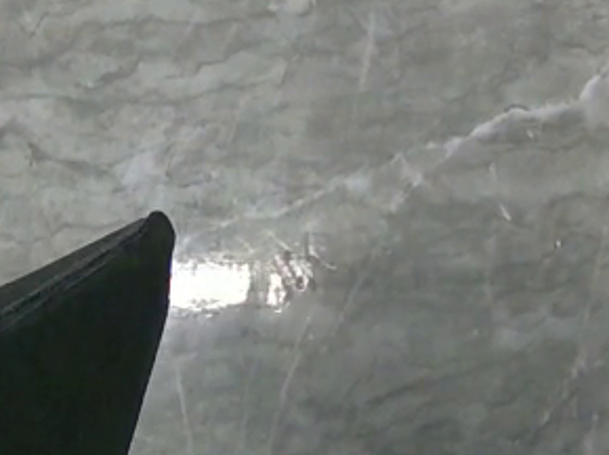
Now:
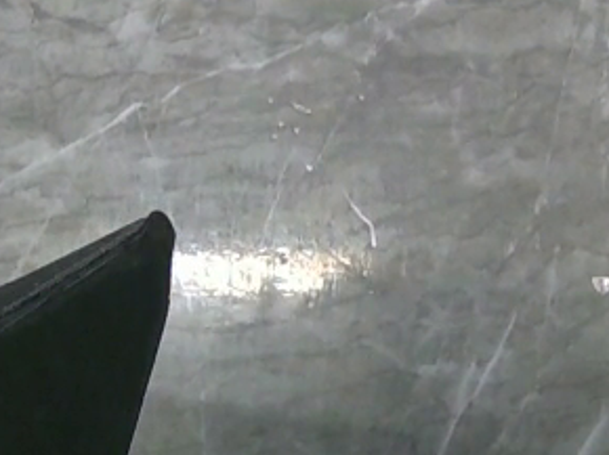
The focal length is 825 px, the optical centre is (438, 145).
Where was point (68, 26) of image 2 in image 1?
[69, 169]
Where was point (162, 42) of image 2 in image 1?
[172, 188]
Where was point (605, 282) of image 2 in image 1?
out of view
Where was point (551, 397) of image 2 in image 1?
out of view
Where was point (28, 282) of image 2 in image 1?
on the gripper
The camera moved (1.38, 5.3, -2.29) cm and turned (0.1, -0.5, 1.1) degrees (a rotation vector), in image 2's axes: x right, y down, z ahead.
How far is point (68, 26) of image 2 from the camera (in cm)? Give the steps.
Match in image 1: (69, 169)
Lens distortion: small
With the camera's turn undone = (69, 169) rotated by (-0.1, 0.5, -1.1) degrees = (78, 177)
Disparity in y = 177 - 26 = 151 px
Pixels from centre = 177 - 145 = 32 px
Depth = (focal length × move down - pixels from centre × move ahead) / disparity = (825 × 5.3 - 32 × (-2.29)) / 151 = (4372.5 - (-73.28)) / 151 = 4445.78 / 151 = 29.4 cm
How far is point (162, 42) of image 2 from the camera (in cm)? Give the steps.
Match in image 1: (172, 188)
Lens distortion: small
With the camera's turn undone = (172, 188) rotated by (-0.1, 0.5, -1.1) degrees = (181, 194)
Disparity in y = 194 - 42 = 152 px
Pixels from centre = 194 - 145 = 49 px
Depth = (focal length × move down - pixels from centre × move ahead) / disparity = (825 × 5.3 - 49 × (-2.29)) / 152 = (4372.5 - (-112.21)) / 152 = 4484.71 / 152 = 29.5 cm
